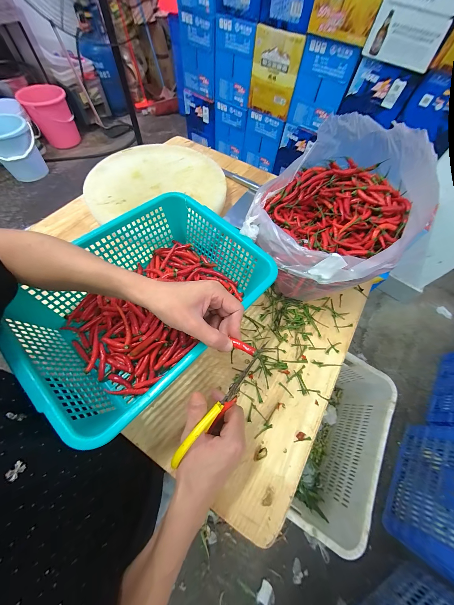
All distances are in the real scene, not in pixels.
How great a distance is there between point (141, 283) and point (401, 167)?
0.539 meters

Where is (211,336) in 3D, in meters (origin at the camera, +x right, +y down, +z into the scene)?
(-0.019, 0.041, 0.255)

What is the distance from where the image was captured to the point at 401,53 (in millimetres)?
727

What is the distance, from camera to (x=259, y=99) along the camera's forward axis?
3.521 feet

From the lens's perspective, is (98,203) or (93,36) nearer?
(98,203)

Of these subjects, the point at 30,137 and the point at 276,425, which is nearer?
the point at 276,425

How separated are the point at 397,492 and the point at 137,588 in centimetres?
119.3

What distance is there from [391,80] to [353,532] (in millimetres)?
1565

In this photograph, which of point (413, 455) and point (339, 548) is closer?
point (339, 548)

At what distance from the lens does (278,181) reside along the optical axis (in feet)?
1.556

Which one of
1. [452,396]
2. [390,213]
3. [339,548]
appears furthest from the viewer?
[452,396]

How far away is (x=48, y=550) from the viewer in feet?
0.660

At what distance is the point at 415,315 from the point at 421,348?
8.92 inches

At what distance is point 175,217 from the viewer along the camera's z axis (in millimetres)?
469

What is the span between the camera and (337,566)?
846 millimetres

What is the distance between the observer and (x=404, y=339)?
1.283 meters

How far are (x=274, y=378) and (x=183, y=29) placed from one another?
1694 millimetres

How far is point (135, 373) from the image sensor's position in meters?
0.365

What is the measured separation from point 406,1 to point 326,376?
1159 millimetres

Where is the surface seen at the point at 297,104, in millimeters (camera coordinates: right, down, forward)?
(338, -946, 1011)

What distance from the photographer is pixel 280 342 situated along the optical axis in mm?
425

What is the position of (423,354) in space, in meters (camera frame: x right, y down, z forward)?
(1.150, 0.306, 1.236)

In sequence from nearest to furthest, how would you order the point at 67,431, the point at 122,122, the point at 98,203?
the point at 67,431 → the point at 98,203 → the point at 122,122
